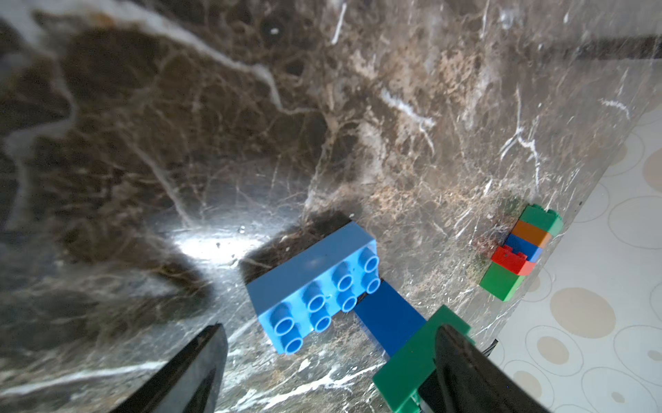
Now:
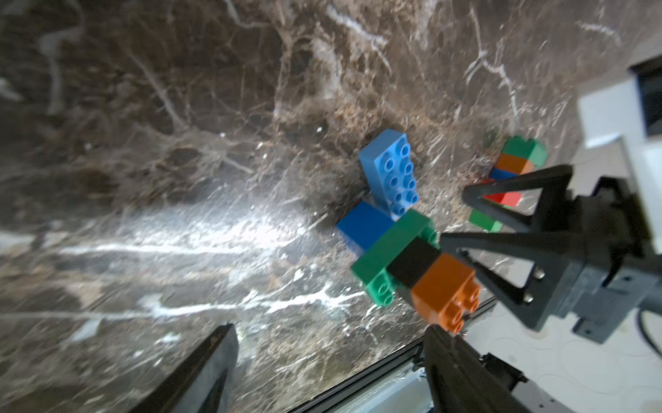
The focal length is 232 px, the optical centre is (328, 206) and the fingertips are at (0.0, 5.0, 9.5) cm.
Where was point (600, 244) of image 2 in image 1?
out of view
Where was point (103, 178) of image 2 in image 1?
[77, 299]
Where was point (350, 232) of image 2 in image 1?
[371, 323]
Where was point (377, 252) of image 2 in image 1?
[406, 360]
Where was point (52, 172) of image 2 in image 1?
[1, 300]
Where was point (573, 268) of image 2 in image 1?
out of view
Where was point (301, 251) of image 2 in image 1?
[311, 340]
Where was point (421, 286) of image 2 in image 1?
out of view
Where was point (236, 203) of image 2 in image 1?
[246, 302]
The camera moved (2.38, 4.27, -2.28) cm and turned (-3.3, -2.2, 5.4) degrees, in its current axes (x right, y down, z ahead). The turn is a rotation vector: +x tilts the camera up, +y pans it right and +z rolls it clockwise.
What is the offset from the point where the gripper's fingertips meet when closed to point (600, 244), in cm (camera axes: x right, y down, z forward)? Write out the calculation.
Same point in image 1: out of view, so can't triangulate
Estimated depth ≈ 12.6 cm
Right of the camera ≈ 14.9 cm
Down from the camera ≈ 1.9 cm
From the fingertips = (right, down, depth) - fingertips = (14.9, 1.9, 12.6) - (0.0, 5.0, 9.5) = (14.9, -3.1, 3.1) cm
Would closing now pinch that exact spot? no
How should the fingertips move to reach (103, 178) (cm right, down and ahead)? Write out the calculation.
Same point in image 1: (77, 299)
Lens distortion: small
Corrected for the turn = (77, 299) rotated by (3.3, 2.2, -5.4) degrees = (109, 302)
Shift in y = 302 - 178 = 124 px
Pixels from centre = 302 - 206 = 96 px
Depth = (focal length × move down - pixels from centre × move ahead) / shift = (232 × 4.27 - 96 × (-2.28)) / 124 = (990.64 - (-218.88)) / 124 = 1209.52 / 124 = 9.8 cm
Right of the camera = (x - centre x) × depth / focal length = (103 - 328) × 9.8 / 232 = -9.5 cm
Down from the camera = (y - centre y) × depth / focal length = (178 - 206) × 9.8 / 232 = -1.2 cm
From the fingertips = (right, down, depth) - fingertips = (-9.5, -1.2, 9.8) - (0.0, 5.0, 9.5) = (-9.5, -6.2, 0.3) cm
Would closing now pinch that exact spot? no
